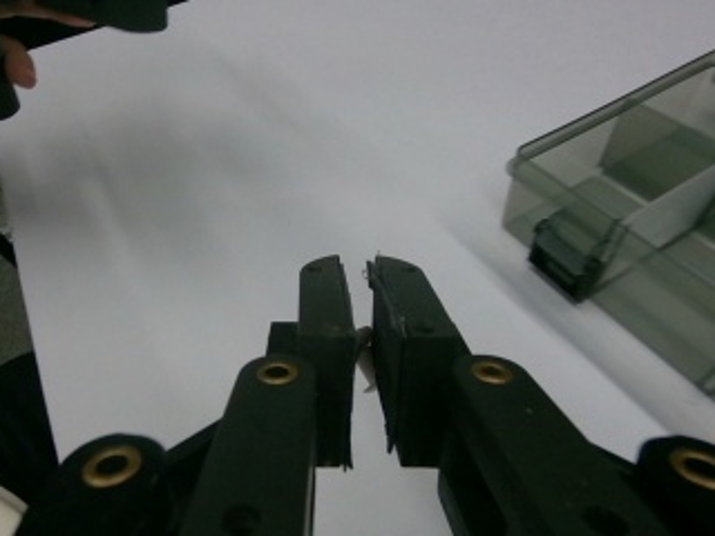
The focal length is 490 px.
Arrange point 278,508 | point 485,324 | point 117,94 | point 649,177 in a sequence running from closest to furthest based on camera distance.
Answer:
point 278,508, point 485,324, point 649,177, point 117,94

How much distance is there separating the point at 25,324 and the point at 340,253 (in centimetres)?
89.0

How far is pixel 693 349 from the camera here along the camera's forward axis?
0.167 m

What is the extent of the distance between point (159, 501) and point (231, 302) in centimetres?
15.2

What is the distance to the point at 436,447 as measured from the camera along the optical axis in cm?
8.0

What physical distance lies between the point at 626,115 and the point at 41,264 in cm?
27.4

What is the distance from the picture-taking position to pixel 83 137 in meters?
0.285

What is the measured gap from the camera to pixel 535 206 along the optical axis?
0.196m

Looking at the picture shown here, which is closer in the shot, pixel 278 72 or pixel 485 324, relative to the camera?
pixel 485 324

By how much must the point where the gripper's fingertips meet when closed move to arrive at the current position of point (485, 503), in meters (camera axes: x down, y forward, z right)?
(0.025, -0.047, 0.018)

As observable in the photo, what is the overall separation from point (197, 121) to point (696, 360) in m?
0.269

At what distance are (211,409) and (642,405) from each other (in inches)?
5.84

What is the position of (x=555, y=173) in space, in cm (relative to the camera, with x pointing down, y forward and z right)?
(-4.1, 21.7, 8.5)

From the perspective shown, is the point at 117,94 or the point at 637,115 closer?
the point at 637,115

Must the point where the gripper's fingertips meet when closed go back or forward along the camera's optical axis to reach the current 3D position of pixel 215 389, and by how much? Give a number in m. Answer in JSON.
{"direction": "forward", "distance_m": 0.064}

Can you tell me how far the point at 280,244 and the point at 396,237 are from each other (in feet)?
0.175

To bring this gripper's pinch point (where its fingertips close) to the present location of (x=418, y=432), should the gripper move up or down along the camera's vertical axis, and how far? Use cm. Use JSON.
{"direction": "down", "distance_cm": 2.0}

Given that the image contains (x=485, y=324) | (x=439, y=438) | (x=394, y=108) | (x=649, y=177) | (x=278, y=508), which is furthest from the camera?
(x=394, y=108)

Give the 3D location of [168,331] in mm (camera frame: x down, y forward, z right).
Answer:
(26, 194, -78)

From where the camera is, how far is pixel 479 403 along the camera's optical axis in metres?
0.065

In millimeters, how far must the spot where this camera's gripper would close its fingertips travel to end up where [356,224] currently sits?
119

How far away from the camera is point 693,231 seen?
0.711ft

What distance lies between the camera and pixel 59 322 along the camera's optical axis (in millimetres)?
199

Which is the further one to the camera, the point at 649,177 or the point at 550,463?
the point at 649,177

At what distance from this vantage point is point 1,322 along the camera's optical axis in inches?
33.88

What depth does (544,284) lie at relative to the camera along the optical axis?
203 millimetres

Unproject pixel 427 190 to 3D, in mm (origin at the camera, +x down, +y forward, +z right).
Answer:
(-38, 241, 34)
